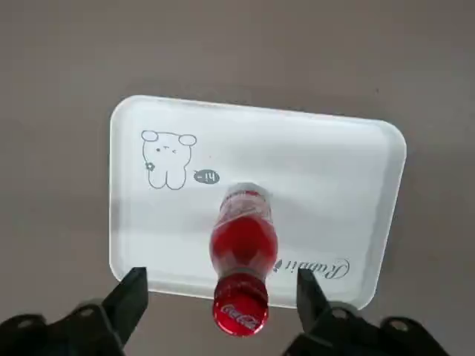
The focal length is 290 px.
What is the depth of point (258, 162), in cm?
31.0
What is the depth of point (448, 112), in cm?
29.3
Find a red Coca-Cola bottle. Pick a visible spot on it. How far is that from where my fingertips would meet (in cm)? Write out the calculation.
Where the fingertips would meet: at (223, 275), depth ≈ 15.6 cm
Red Coca-Cola bottle: at (243, 248), depth ≈ 18.3 cm
Ahead = object depth - fingertip depth = 18.3 - 15.6 = 2.7 cm
Right of the fingertips ≈ 1.1 cm
Down from the fingertips ≈ -0.9 cm
Total distance = sqrt(ahead^2 + right^2 + down^2) = sqrt(2.7^2 + 1.1^2 + (-0.9)^2) = 3.1 cm
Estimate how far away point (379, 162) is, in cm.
30.2
